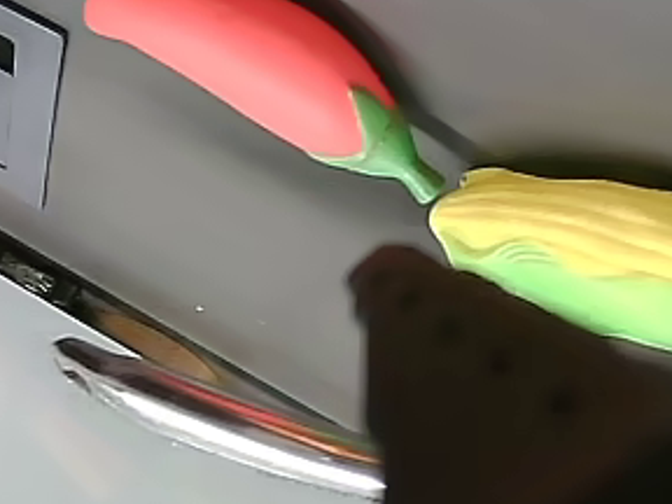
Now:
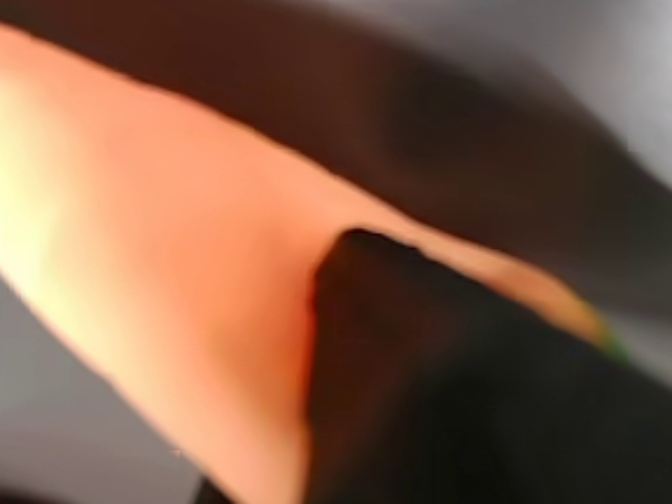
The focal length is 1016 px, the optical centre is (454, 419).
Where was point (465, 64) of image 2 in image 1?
out of view
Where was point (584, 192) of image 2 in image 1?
out of view
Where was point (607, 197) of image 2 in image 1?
out of view
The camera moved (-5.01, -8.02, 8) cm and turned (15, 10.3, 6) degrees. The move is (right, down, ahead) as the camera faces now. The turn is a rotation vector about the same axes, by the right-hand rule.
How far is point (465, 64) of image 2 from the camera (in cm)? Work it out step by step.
Same point in image 1: out of view, so can't triangulate
Depth ≈ 11.6 cm
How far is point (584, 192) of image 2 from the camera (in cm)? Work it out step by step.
Same point in image 1: out of view, so can't triangulate
Depth ≈ 12.7 cm
